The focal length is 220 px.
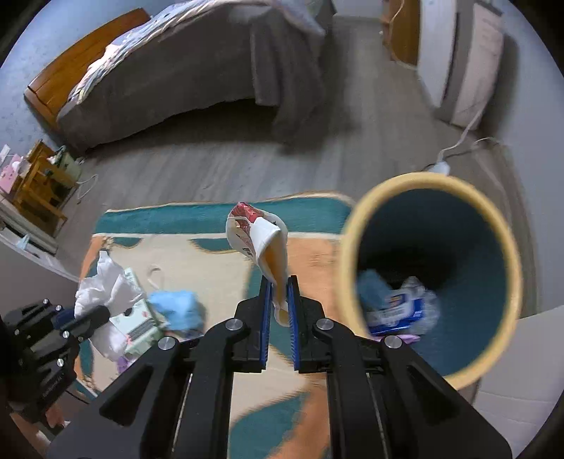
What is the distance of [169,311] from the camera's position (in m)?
0.222

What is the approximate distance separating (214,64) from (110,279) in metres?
0.658

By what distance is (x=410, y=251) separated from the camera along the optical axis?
1.167 ft

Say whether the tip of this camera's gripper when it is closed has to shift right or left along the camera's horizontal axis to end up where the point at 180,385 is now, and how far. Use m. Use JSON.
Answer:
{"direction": "left", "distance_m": 0.037}

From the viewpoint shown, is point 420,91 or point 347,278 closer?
point 347,278

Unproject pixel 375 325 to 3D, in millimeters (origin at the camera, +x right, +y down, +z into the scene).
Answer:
(174, 170, 339)

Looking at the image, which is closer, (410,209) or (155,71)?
(410,209)

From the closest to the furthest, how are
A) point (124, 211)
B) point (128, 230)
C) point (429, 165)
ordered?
point (128, 230) < point (124, 211) < point (429, 165)

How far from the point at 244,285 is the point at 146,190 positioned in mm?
722

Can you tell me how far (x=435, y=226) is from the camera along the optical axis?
27.5cm

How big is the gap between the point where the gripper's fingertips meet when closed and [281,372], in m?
0.124

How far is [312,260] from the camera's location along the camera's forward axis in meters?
0.237

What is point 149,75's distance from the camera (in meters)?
0.556

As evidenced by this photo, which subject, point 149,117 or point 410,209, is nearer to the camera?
point 410,209

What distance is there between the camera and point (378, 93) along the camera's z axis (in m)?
0.732

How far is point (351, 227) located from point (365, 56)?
1.383 m

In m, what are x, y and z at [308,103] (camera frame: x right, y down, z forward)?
(0.099, -0.436, 0.645)

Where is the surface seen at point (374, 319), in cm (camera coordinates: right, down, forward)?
(17.1, 15.7, 34.0)

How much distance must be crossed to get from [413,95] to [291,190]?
772 millimetres

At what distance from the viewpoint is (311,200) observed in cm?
27.2

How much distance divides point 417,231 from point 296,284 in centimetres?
29.3

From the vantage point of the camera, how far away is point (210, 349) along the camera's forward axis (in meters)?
0.066

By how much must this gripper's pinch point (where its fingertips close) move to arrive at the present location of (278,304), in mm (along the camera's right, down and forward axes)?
(-2, 5, -11)

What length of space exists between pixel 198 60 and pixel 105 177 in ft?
2.828

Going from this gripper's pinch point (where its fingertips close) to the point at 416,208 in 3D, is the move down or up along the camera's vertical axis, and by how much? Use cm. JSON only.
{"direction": "up", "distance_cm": 6.8}

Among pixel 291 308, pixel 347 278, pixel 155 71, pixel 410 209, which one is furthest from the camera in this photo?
pixel 155 71

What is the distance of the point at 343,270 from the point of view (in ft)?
0.653
